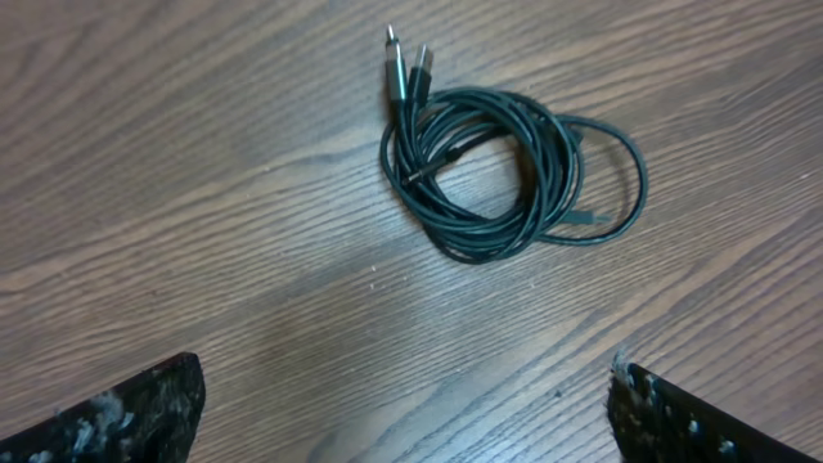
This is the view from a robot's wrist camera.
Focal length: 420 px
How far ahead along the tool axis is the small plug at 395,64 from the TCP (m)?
0.165 m
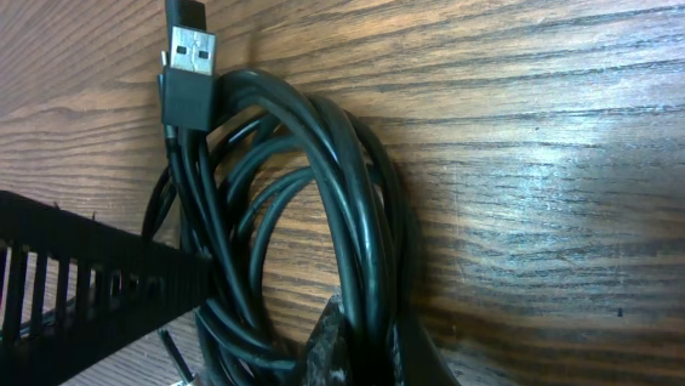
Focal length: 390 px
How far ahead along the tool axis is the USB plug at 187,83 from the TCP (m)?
0.049 m
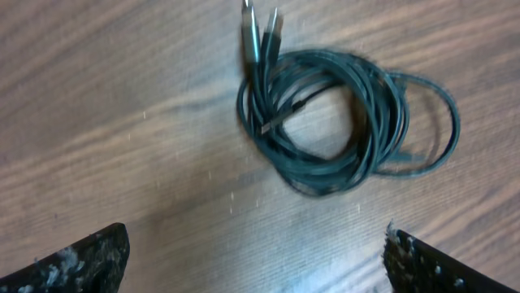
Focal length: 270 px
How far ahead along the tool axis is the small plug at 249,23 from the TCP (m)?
0.104 m
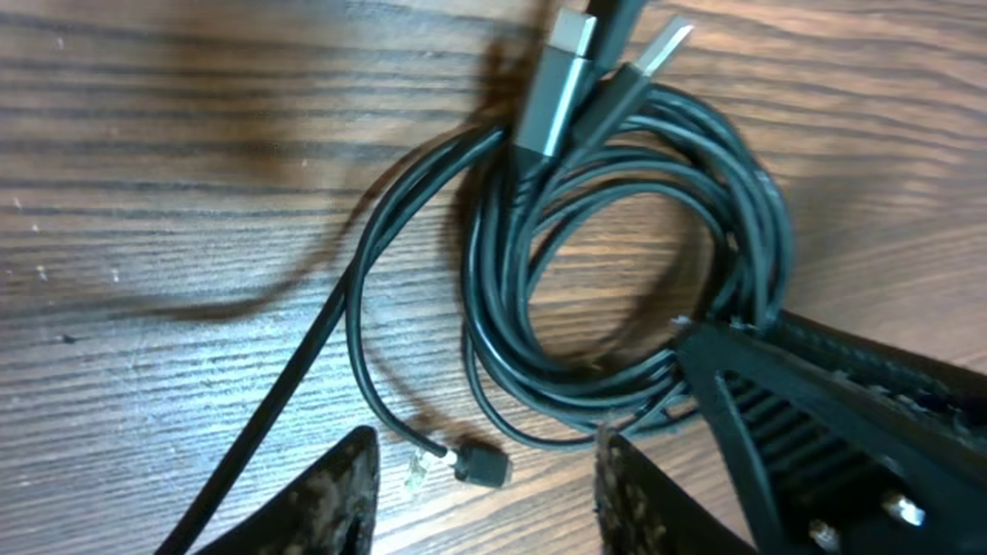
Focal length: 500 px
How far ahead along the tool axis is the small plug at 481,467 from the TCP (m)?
0.057 m
